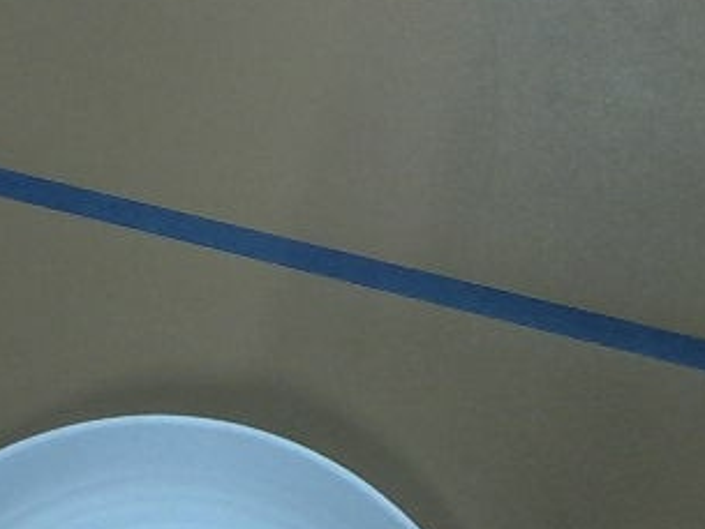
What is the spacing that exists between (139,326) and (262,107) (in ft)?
0.29

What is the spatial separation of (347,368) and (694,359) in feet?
0.38

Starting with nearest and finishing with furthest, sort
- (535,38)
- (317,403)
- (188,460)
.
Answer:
(188,460), (317,403), (535,38)

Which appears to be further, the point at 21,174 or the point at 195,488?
the point at 21,174

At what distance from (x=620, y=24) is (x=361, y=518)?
19.7cm

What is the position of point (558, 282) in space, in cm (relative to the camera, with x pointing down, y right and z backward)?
(0.6, 7.0, -36.1)

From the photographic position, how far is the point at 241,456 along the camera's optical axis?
333 millimetres

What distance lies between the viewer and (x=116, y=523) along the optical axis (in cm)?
34.3

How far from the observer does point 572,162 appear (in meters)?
0.37

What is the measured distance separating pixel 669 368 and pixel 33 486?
206 mm

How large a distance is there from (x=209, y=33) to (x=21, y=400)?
147 millimetres

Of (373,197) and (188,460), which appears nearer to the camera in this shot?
(188,460)

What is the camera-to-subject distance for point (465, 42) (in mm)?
385

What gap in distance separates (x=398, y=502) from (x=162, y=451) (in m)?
0.08

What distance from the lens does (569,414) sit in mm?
349

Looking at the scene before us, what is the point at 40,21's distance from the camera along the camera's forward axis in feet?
1.32

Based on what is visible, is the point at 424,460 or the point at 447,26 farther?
the point at 447,26

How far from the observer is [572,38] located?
381 millimetres

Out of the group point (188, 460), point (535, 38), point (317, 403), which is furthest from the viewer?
point (535, 38)

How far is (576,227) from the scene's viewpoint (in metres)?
0.36

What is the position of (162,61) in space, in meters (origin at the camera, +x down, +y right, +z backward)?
(-0.075, -0.070, -0.394)

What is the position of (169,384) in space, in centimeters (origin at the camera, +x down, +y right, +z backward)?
(4.0, -6.1, -36.5)

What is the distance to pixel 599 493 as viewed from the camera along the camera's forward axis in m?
0.34
